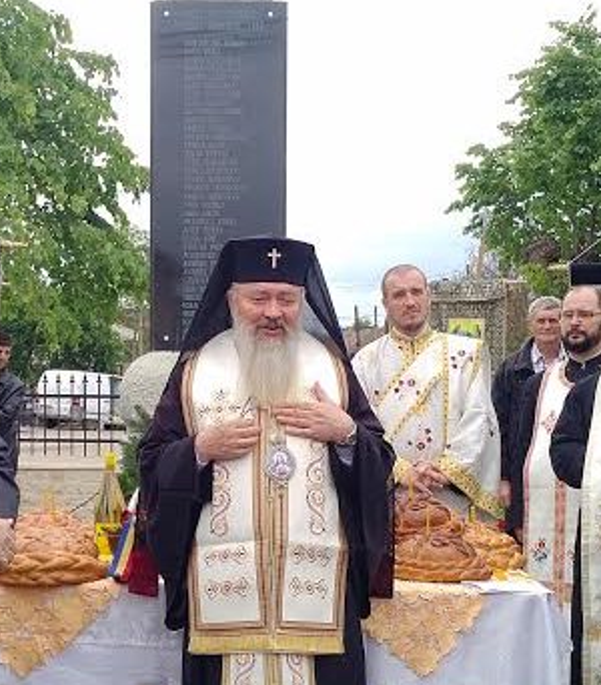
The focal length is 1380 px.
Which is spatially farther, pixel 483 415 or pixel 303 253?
pixel 483 415

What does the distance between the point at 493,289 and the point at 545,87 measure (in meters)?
5.01

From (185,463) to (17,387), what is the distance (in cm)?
346

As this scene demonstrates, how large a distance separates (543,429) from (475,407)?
19.6 inches

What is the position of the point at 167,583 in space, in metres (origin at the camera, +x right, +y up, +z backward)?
(-0.45, -0.82, -4.65)

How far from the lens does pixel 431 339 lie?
685 cm

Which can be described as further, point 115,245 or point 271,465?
point 115,245

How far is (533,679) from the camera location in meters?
4.76

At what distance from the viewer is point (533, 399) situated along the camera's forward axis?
7.14 m

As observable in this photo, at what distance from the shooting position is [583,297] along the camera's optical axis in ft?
22.7

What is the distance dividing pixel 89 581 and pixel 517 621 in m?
1.55

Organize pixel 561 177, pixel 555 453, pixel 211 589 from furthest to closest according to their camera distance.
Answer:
pixel 561 177, pixel 555 453, pixel 211 589

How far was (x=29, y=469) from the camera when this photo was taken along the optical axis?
16812 mm

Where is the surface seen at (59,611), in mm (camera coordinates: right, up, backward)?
(-881, -984, -4949)

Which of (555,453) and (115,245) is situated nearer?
(555,453)

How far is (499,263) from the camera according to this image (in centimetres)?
3097

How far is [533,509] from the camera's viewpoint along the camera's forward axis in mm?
6940

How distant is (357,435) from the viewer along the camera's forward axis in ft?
15.1

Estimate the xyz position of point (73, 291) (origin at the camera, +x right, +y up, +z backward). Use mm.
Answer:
(-3263, 732, -19679)

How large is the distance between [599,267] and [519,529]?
4.59ft

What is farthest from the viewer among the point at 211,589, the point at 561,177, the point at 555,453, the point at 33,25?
the point at 561,177

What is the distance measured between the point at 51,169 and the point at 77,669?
1450 centimetres

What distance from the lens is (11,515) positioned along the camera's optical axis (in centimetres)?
400
